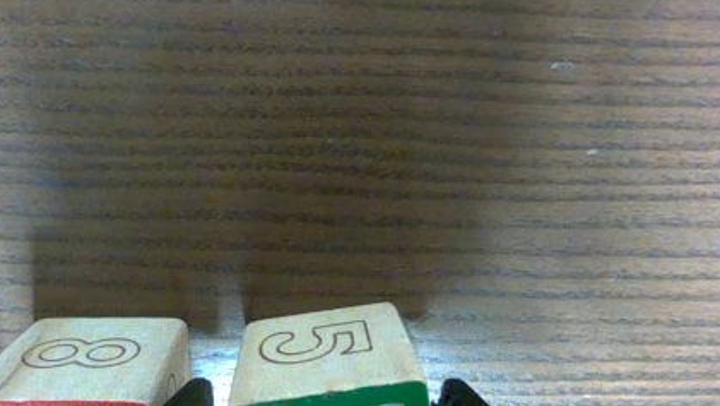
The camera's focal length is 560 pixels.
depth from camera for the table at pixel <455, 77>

Roughly 10.4 cm

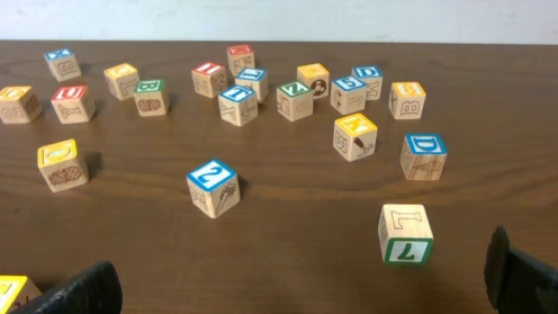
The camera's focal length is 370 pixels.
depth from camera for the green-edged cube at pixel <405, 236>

Roughly 23.7 cm

